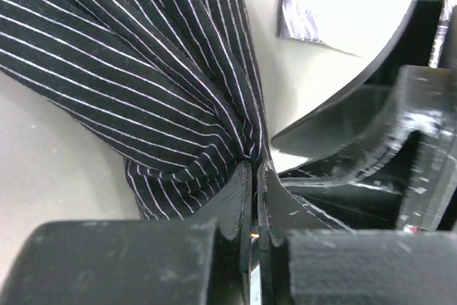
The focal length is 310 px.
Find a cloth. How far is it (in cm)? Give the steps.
Position in the image: (124, 28)
Edge pixels: (14, 78), (259, 78)
Span in pixels = 259 − 14 = 245 px
Actual span ≈ 9.8 cm
Depth = focal length × actual span / span in pixels = 310 × 9.8 / 245 = 12.4 cm
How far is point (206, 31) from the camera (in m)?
0.134
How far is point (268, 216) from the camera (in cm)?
8.0
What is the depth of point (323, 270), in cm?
3.1
